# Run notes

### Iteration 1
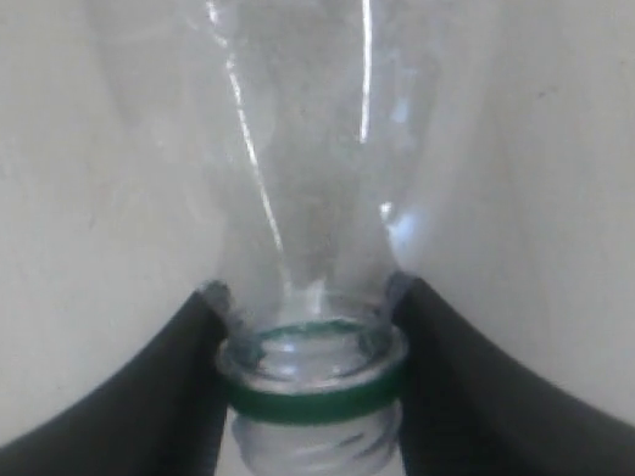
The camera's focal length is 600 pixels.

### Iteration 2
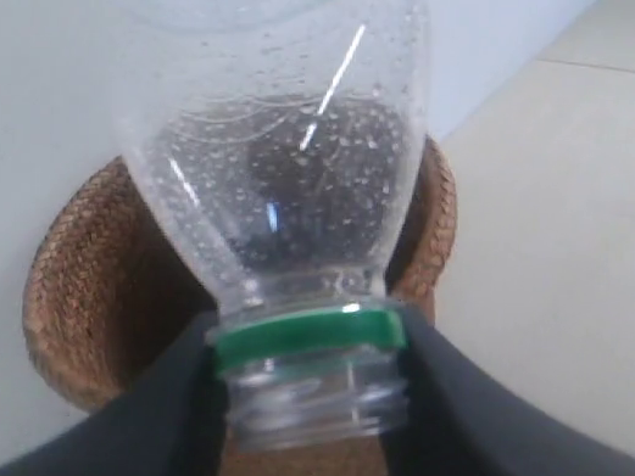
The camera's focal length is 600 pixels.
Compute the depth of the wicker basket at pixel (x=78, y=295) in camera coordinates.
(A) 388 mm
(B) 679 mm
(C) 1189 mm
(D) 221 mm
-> A
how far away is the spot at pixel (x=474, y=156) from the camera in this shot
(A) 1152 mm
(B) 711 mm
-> B
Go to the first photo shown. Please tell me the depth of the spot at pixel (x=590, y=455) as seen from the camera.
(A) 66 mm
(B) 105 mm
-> A
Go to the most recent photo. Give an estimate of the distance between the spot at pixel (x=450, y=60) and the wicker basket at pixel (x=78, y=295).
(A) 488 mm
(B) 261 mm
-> A
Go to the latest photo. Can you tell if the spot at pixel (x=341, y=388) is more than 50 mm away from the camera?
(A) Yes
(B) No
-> A
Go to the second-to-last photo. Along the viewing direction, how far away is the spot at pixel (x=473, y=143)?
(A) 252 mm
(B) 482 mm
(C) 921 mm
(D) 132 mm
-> D
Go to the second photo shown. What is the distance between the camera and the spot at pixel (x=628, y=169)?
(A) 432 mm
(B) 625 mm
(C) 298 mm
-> B
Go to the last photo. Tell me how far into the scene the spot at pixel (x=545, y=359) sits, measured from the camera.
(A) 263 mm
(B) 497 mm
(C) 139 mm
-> B
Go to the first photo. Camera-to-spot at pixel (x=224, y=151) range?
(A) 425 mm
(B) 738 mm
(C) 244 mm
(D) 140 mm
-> D
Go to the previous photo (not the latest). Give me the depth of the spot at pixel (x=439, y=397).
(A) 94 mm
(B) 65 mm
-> A
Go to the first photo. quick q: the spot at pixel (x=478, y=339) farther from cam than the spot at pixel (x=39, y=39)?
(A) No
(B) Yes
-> A
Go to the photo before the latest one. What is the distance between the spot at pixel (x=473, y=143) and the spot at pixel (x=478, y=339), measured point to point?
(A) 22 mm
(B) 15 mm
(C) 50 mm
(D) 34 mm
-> C
